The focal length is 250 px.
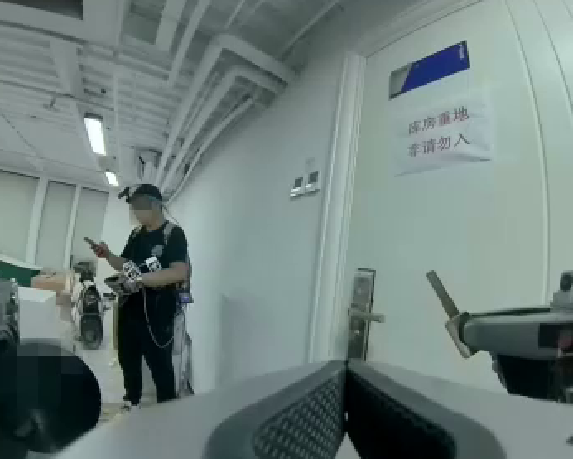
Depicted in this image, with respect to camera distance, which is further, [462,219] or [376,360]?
[376,360]

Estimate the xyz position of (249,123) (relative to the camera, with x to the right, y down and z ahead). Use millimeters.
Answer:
(-329, -883, 2045)

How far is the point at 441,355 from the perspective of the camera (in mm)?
467

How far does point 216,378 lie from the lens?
1.701 meters

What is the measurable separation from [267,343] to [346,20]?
171.9 centimetres

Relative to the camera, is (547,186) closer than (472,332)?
No

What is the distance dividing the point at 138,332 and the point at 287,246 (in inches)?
44.72

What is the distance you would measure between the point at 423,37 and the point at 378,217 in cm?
67.4

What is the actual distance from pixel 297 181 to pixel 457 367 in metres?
0.959

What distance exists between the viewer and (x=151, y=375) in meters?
1.492

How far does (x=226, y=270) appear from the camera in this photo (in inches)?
70.61

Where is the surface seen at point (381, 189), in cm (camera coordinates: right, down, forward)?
(29.0, -12.6, 72.8)

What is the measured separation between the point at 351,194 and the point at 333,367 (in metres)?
0.794

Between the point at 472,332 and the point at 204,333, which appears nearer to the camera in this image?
the point at 472,332

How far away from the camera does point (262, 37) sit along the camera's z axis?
4.453 ft

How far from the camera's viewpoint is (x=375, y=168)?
0.768m

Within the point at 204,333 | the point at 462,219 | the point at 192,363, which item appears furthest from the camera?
the point at 192,363

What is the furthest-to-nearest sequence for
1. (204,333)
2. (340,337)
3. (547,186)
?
(204,333), (340,337), (547,186)

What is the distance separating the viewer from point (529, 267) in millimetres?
343

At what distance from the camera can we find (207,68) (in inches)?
57.15

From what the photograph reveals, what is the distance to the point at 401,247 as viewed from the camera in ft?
2.060

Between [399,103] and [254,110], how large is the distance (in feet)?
5.176

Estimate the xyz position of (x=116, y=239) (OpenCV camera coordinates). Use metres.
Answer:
(-3.497, 0.173, 4.848)
